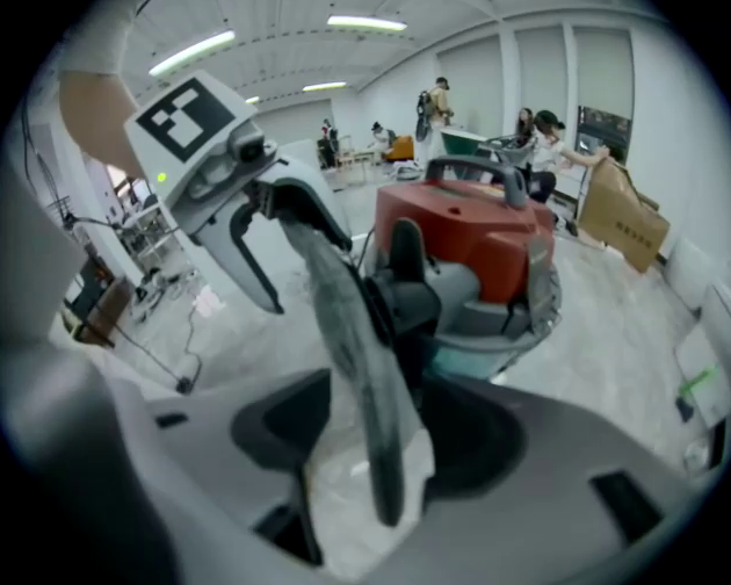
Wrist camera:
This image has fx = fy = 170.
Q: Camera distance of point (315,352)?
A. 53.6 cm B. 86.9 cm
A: A. 53.6 cm
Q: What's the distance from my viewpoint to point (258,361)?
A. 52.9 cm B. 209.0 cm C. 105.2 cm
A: A. 52.9 cm
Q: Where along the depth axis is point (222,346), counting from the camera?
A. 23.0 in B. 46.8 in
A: A. 23.0 in
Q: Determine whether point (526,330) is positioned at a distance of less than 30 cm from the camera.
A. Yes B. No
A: A. Yes
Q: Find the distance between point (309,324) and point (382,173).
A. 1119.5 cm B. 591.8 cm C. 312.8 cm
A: C. 312.8 cm
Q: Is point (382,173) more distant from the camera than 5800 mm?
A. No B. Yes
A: A. No
